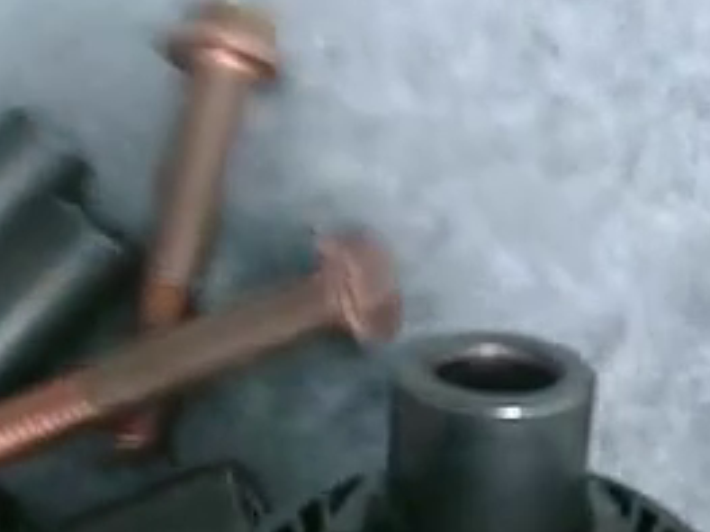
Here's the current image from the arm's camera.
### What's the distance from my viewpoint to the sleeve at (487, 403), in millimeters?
108

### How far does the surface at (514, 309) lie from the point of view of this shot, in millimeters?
191

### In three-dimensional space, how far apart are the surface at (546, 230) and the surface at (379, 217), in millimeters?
28

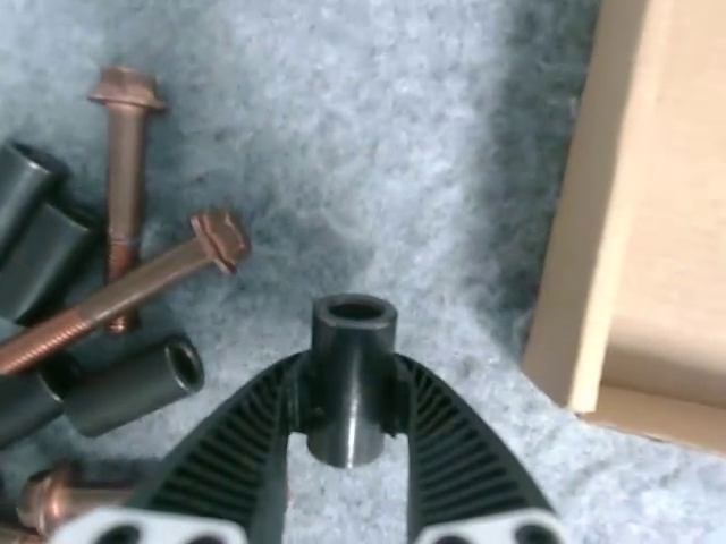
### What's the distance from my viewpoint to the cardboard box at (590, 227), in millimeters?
114

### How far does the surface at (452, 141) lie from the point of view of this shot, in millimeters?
147

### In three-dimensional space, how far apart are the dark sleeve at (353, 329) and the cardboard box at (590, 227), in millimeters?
57

